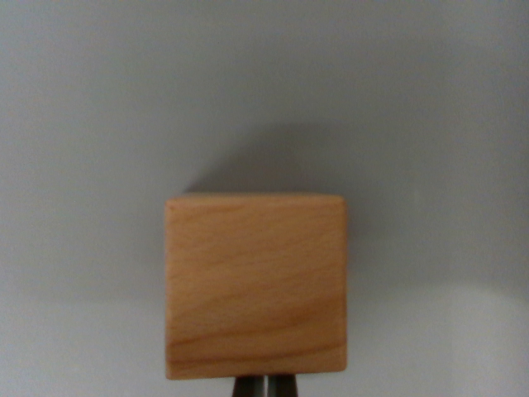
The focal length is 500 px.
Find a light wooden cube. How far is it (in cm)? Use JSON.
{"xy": [255, 284], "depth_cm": 11.5}
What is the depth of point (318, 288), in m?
0.116
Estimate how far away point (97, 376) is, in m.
0.160
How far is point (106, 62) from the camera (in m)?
0.154
